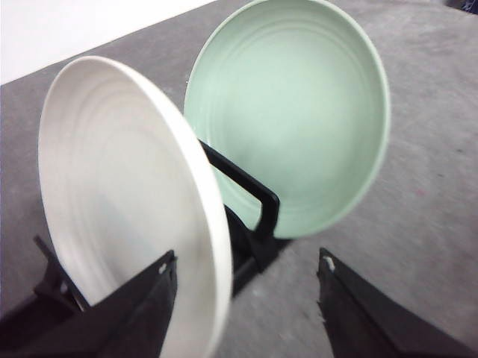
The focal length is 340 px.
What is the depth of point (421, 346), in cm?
7.2
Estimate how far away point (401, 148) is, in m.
0.413
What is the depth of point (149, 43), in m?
0.591
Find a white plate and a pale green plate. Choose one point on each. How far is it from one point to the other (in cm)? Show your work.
White plate: at (119, 201), depth ≈ 25.2 cm
Pale green plate: at (290, 112), depth ≈ 30.7 cm
Offset in the image plane ≈ 15.5 cm
Depth offset = 30.7 − 25.2 = 5.5 cm
Distance = √(offset in the image plane² + depth offset²) = √(15.5² + 5.5²) = 16.4 cm
